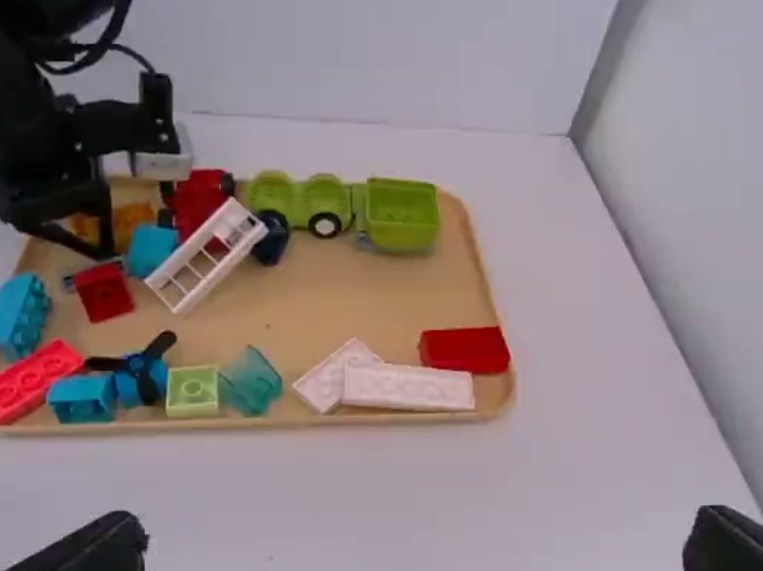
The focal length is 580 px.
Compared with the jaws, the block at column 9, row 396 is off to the left.
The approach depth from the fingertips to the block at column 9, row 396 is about 24.5 cm.
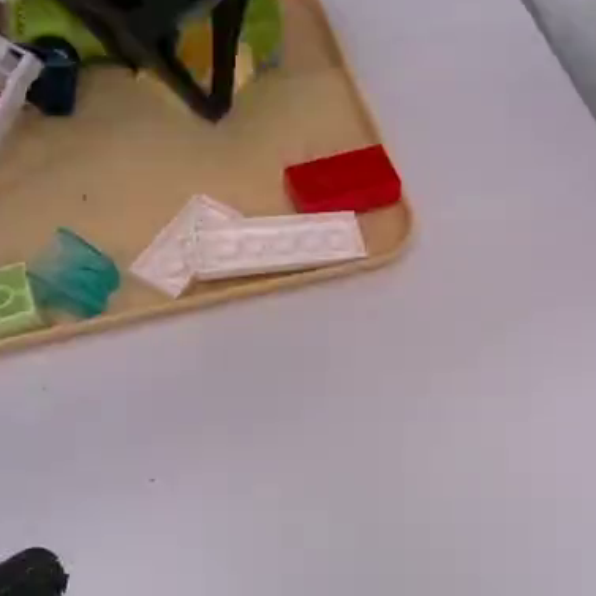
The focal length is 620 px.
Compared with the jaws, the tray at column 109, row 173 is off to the left.
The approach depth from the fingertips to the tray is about 32.2 cm.
